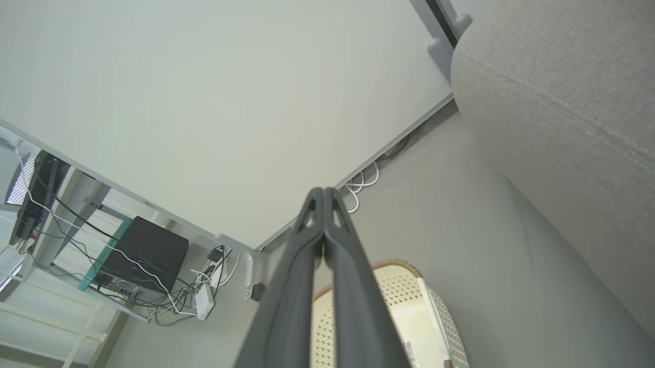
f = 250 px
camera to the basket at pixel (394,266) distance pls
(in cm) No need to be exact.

46cm.

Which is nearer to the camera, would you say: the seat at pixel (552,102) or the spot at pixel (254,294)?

The seat at pixel (552,102).

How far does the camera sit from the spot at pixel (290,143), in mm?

761mm.

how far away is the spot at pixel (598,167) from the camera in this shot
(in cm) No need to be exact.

17cm.

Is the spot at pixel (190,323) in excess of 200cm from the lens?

No.

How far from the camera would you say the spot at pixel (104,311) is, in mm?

2168mm.

